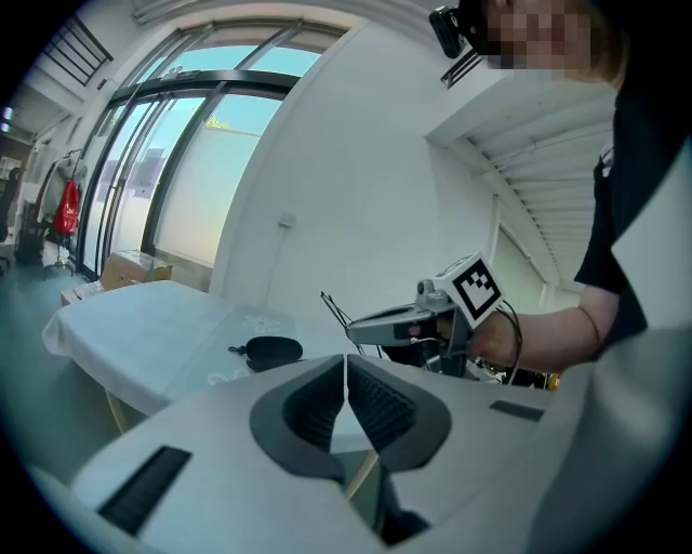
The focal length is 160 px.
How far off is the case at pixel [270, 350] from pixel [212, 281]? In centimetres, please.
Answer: 80.0 cm
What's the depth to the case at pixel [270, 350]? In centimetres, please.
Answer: 42.9 cm
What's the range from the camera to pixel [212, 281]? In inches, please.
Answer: 34.5 in
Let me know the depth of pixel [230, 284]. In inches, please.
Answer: 36.3 in
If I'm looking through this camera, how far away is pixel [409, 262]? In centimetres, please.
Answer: 120.3 cm
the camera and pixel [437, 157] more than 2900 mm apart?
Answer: no
